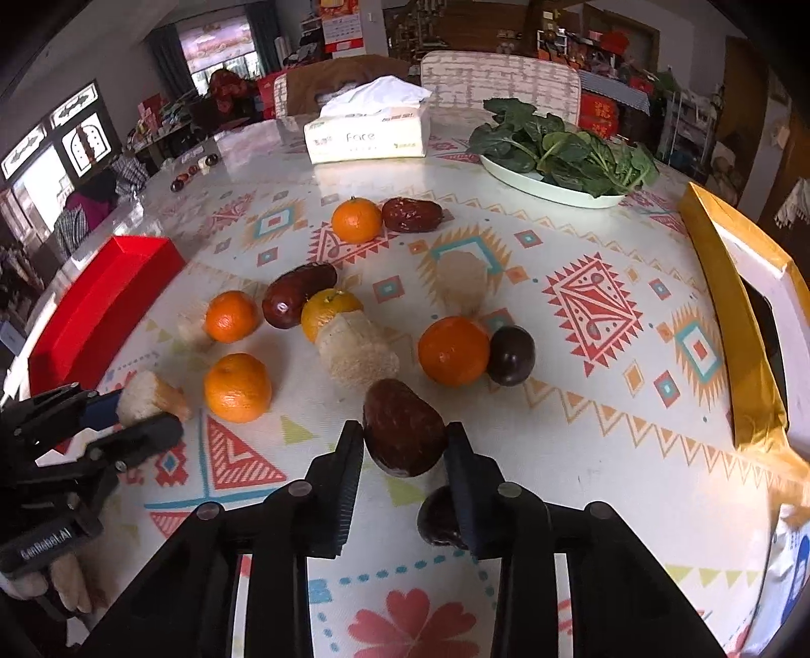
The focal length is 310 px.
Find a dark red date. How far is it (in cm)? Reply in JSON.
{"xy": [403, 428], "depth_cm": 10.8}
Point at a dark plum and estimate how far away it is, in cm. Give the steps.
Location: (512, 355)
Edge pixels: (507, 386), (516, 325)
Apparent size = sqrt((516 - 507)**2 + (386 - 325)**2) = 62 px
Physical size ~ 2.9 cm
Distance from the camera = focal length * physical size / apparent size = 310 * 2.9 / 62 = 14.5 cm
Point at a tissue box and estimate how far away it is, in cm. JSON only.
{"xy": [367, 134], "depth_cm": 28.6}
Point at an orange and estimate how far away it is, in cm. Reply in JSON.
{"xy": [453, 350], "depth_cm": 13.0}
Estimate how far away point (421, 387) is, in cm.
15.4
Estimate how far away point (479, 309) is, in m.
0.161
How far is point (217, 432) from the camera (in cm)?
15.0
